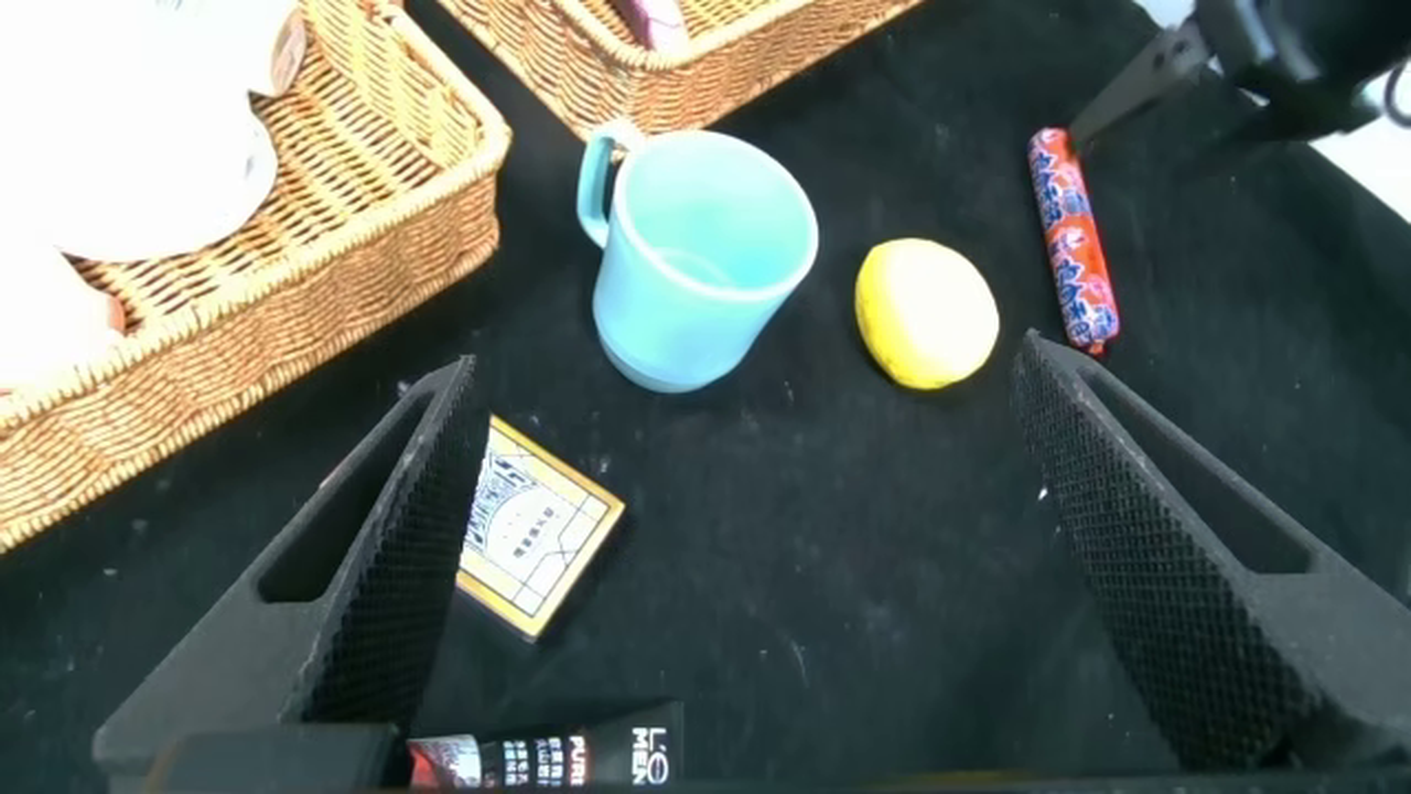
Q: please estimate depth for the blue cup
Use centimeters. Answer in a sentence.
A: It's roughly 32 cm from the lens.
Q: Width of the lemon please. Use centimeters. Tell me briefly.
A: 7 cm
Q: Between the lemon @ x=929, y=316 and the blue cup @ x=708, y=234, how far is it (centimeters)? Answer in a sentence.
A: That's roughly 11 cm.
